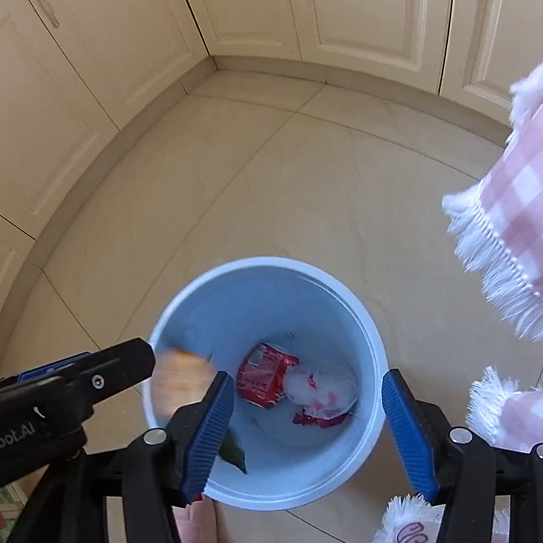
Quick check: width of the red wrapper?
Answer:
about 7.5 cm
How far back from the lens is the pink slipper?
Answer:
about 39.9 cm
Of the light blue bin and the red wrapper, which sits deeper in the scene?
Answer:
the red wrapper
